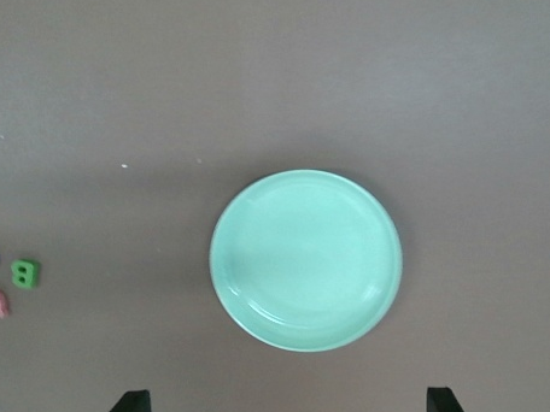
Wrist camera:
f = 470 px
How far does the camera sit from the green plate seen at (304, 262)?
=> approximately 507 mm
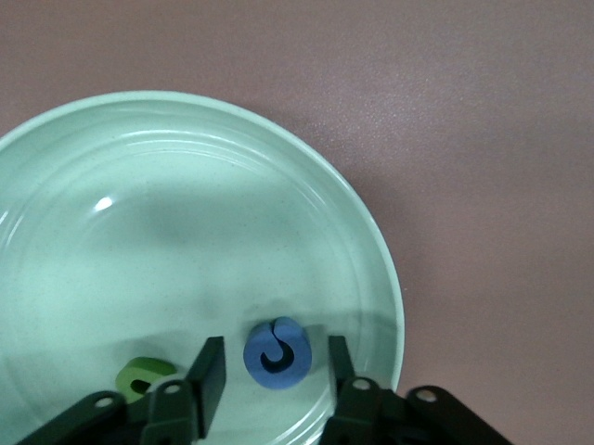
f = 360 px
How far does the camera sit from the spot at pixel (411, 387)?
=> approximately 176 mm
